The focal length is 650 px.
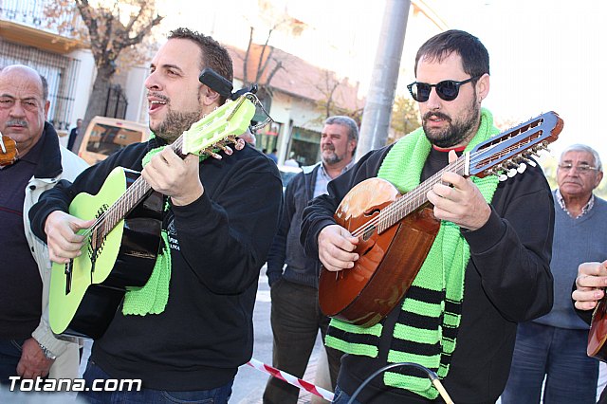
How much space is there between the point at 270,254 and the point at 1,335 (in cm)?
216

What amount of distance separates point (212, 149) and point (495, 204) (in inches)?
43.7

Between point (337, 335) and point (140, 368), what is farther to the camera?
point (337, 335)

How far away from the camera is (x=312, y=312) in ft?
15.1

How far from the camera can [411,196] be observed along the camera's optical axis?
240 cm

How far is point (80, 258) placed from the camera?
275 cm

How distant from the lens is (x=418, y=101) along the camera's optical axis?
2.55m

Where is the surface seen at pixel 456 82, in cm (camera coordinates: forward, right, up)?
(250, 59, 46)

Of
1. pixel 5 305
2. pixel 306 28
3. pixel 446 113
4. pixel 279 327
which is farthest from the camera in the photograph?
pixel 306 28

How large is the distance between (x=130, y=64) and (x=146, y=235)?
20.3 m

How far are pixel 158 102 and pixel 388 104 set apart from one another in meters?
4.10

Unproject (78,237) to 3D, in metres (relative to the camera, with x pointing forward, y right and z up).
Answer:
(2.67, -0.93, -0.15)

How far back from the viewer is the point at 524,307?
2.22 meters

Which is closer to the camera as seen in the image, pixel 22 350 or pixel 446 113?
pixel 446 113

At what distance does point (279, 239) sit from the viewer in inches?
192

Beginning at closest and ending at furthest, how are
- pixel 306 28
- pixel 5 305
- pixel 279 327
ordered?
pixel 5 305 → pixel 279 327 → pixel 306 28

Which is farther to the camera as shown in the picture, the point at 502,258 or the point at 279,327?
the point at 279,327

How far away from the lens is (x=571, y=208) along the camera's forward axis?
4.61 metres

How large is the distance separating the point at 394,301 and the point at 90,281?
3.83ft

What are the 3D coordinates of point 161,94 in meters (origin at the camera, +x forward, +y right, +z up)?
(2.46, -0.54, 0.41)

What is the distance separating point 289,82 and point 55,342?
2637cm

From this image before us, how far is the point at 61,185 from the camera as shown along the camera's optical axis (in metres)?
3.13

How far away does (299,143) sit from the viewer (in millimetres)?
30688
